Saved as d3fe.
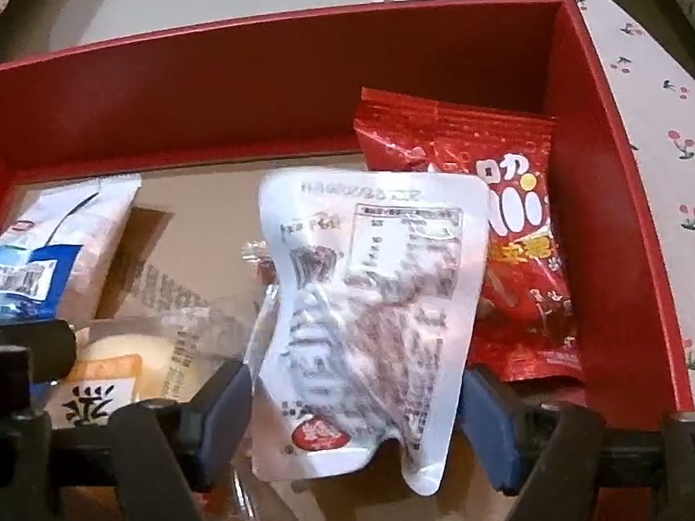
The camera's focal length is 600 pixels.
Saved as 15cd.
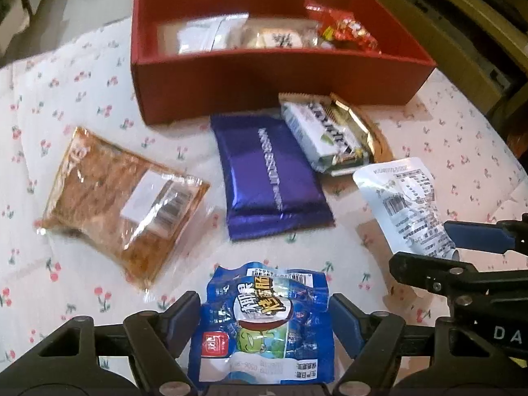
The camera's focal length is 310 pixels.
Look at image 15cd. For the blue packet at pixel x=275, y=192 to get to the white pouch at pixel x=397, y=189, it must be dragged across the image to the right.
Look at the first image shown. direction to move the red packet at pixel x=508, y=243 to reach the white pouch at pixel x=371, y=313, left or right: left
